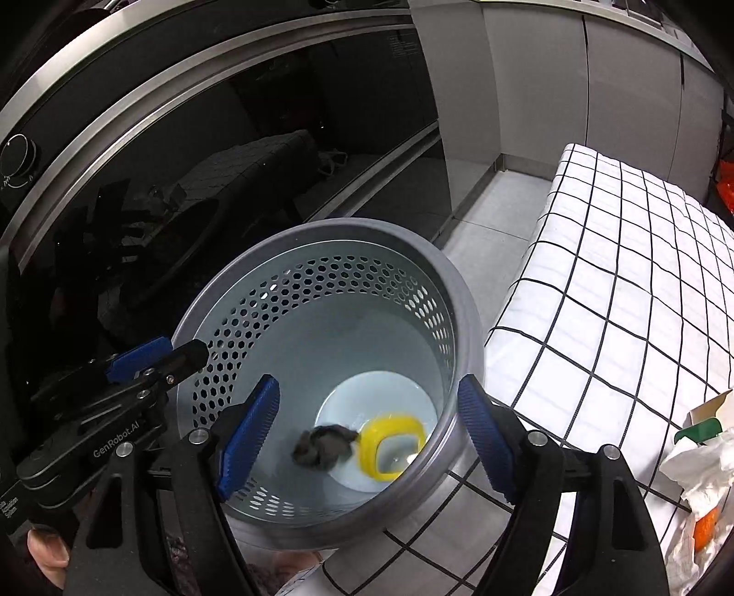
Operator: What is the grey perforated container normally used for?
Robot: Holding laundry or waste
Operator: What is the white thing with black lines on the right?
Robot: It is a white cloth with a black grid pattern covering a surface.
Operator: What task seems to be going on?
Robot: Putting items into a container, or taking them out
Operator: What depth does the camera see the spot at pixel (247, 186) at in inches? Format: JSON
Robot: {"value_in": 12.0}
